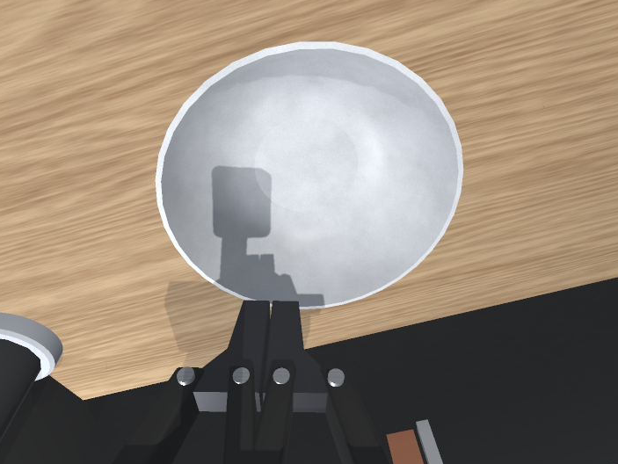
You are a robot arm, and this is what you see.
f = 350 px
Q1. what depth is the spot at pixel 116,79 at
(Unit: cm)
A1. 21.6

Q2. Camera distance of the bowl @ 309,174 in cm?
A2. 26.1

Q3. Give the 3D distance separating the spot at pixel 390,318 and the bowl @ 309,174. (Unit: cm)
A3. 20.2

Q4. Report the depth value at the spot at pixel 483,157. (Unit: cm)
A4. 27.0

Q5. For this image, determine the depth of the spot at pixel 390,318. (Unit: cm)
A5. 37.9

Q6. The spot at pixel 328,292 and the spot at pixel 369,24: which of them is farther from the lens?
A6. spot at pixel 328,292

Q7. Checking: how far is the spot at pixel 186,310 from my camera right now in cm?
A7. 34.4

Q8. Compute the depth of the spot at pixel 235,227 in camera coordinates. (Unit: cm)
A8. 26.3

